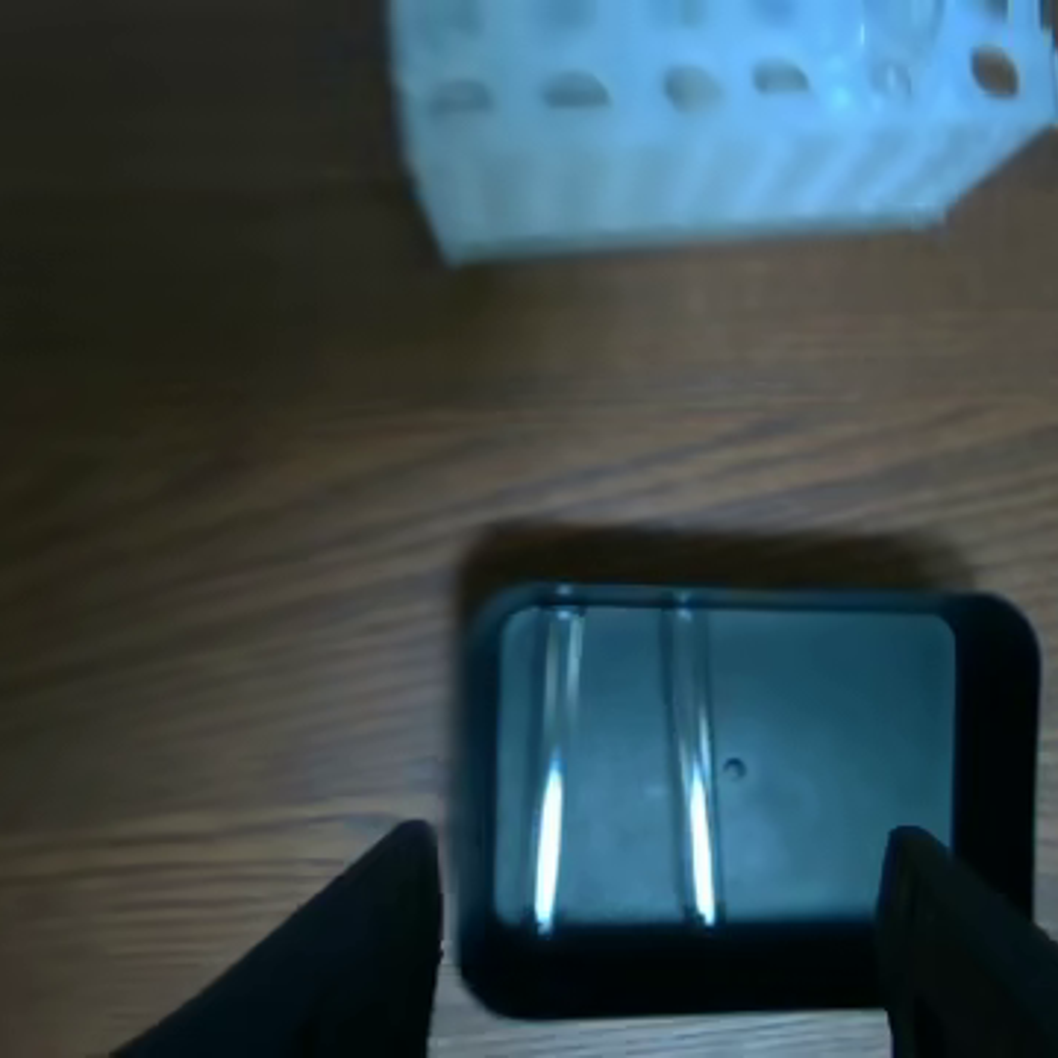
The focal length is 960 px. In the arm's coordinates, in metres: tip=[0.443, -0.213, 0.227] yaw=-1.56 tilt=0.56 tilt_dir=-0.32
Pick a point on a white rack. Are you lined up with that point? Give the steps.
White rack: at (703, 163)
Spot straight below the gripper: (563, 673)
Offset right in the image ≈ 0.038 m
Offset up in the image ≈ 0.159 m
Image right, in the arm's axes = (cos(yaw), sin(yaw)) = (cos(-1.56), sin(-1.56)) = (0.011, -1.000)
Image up, in the arm's axes = (-sin(yaw), cos(yaw)) = (1.000, 0.011)
Move = offset right × image right + offset up × image up = 0.038 × (0.011, -1.000) + 0.159 × (1.000, 0.011) = (0.159, -0.036) m
Target = tip + move = (0.443, -0.213) + (0.159, -0.036) = (0.602, -0.249) m
Distance to move = √(0.159² + (-0.036)²) = 0.163 m
Lined up (within 0.02 m)? 0.163 ≥ 0.02, so no
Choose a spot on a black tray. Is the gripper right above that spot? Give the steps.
Black tray: at (1000, 771)
Spot straight below the gripper: (563, 673)
Offset right in the image ≈ 0.147 m
Offset up in the image ≈ -0.031 m
Image right, in the arm's axes = (cos(yaw), sin(yaw)) = (cos(-1.56), sin(-1.56)) = (0.011, -1.000)
Image up, in the arm's axes = (-sin(yaw), cos(yaw)) = (1.000, 0.011)
Move = offset right × image right + offset up × image up = 0.147 × (0.011, -1.000) + (-0.031) × (1.000, 0.011) = (-0.029, -0.147) m
Target = tip + move = (0.443, -0.213) + (-0.029, -0.147) = (0.414, -0.360) m
Distance to move = √((-0.029)² + (-0.147)²) = 0.150 m
Lined up (within 0.02 m)? 0.150 ≥ 0.02, so no
